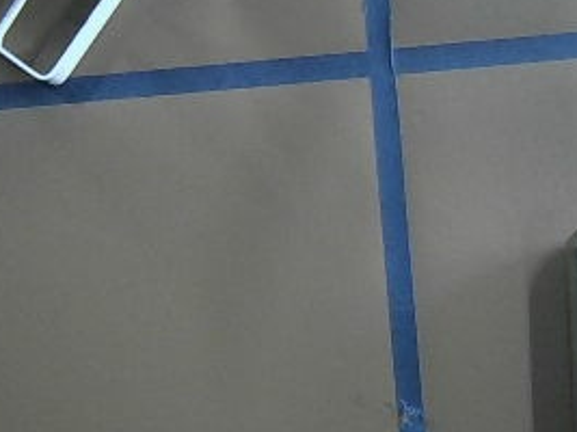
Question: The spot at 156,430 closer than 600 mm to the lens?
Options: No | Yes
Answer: Yes

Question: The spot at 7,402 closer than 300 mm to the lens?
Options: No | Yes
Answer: No

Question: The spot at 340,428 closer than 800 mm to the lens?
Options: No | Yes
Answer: Yes

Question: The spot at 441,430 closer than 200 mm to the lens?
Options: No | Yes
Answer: No

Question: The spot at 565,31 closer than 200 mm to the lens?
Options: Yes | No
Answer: No

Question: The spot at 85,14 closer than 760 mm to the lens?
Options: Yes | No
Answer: Yes

